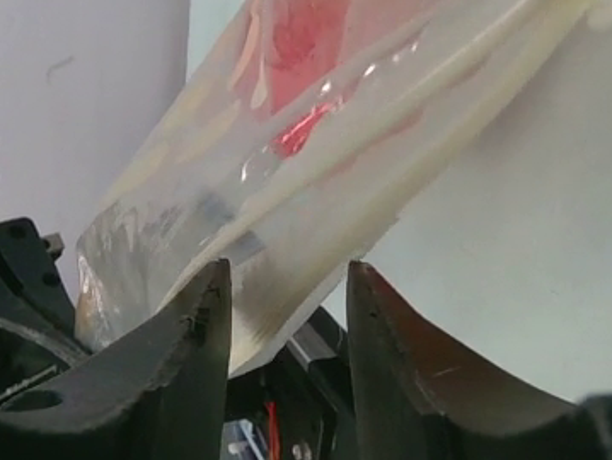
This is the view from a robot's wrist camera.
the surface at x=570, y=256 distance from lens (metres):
0.24
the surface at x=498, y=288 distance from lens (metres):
0.28
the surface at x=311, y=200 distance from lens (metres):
0.16
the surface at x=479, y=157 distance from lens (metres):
0.28
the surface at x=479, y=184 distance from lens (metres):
0.29
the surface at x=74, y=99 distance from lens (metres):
0.67
